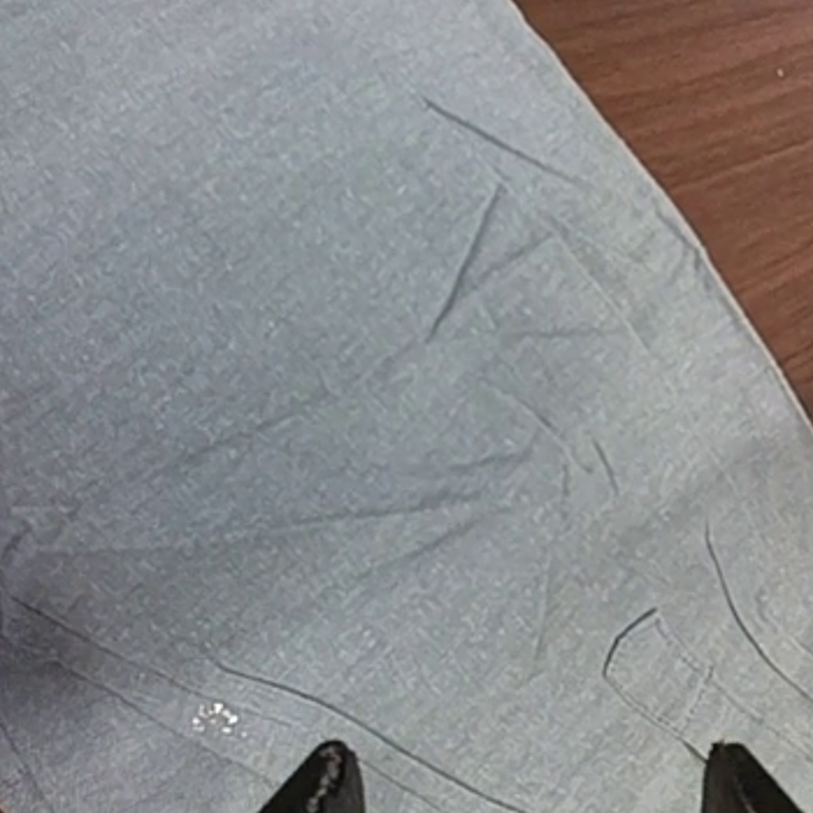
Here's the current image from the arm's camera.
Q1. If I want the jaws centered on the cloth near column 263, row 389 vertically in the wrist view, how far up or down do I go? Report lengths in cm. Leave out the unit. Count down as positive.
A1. -1.0

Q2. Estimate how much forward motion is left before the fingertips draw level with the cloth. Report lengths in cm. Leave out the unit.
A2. 9.9

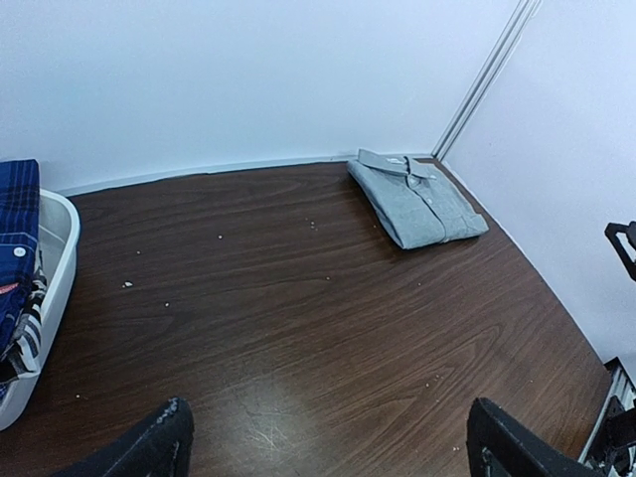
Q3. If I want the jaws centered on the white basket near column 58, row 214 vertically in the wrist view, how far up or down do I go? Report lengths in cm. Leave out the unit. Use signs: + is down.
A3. -0.2

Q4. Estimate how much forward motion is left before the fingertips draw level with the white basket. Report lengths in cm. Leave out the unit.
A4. 21.7

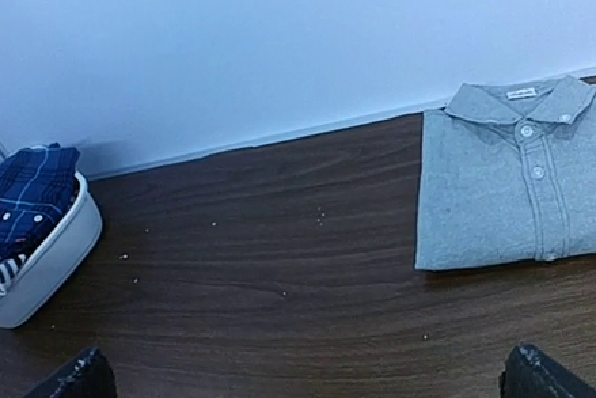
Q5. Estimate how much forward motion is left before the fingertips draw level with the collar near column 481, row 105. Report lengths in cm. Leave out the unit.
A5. 37.7

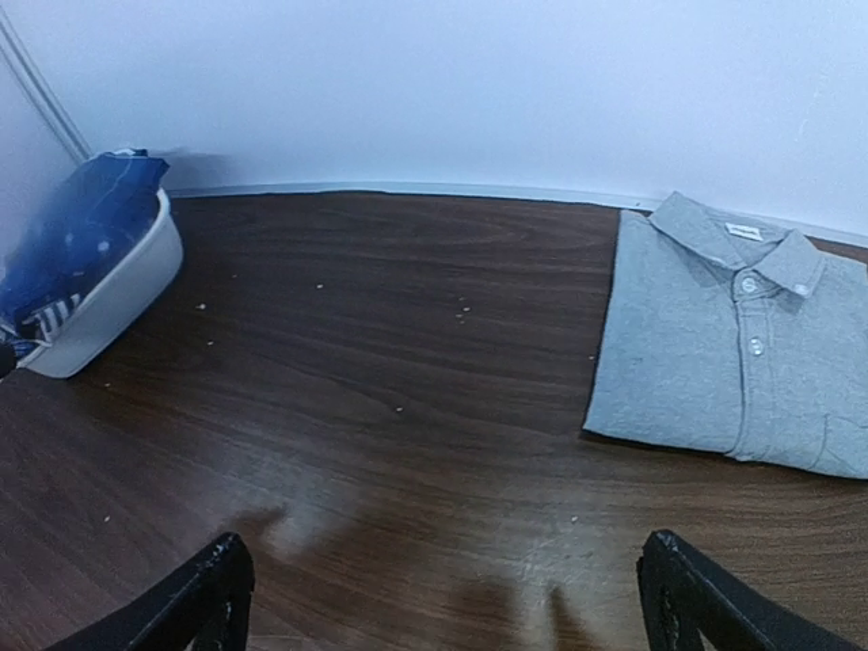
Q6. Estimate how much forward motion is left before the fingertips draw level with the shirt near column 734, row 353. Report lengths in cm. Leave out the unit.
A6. 18.1

